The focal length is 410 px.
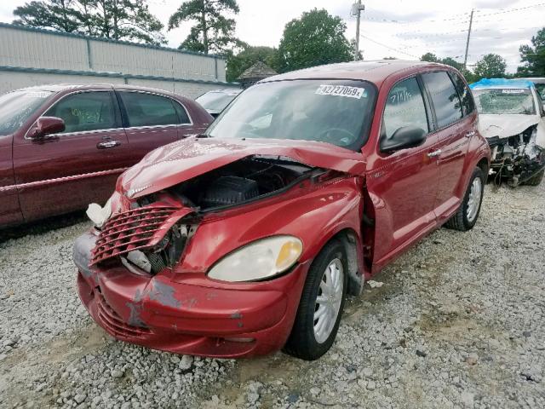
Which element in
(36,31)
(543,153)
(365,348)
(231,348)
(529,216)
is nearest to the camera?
(231,348)

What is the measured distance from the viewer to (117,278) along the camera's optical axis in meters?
2.02

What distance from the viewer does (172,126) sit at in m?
5.27

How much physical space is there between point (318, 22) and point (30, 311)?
62.1m

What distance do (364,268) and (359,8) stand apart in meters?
25.9

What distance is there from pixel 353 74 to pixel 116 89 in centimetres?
309

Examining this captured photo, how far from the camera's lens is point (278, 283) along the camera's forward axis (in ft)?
6.15

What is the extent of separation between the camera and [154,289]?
188 centimetres

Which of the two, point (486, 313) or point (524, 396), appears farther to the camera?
point (486, 313)

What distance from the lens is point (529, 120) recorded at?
6586 mm

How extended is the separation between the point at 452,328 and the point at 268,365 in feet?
4.19

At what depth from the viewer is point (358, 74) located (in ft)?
10.2

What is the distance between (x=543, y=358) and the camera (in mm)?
2375

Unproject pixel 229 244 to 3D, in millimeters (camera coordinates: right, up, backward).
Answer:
(-204, -188, -1931)

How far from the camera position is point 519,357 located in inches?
94.0

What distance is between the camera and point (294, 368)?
2.29m

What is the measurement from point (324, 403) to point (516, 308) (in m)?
1.78

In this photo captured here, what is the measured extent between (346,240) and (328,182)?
14.0 inches

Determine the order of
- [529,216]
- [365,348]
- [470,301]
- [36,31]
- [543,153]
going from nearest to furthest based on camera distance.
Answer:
[365,348] < [470,301] < [529,216] < [543,153] < [36,31]

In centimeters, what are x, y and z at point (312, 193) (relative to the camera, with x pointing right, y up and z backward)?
(22, 6, -224)

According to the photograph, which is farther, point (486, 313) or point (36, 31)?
point (36, 31)

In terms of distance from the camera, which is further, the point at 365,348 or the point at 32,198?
the point at 32,198

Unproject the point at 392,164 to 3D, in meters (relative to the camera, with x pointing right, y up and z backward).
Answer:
(0.82, 0.28, -2.80)
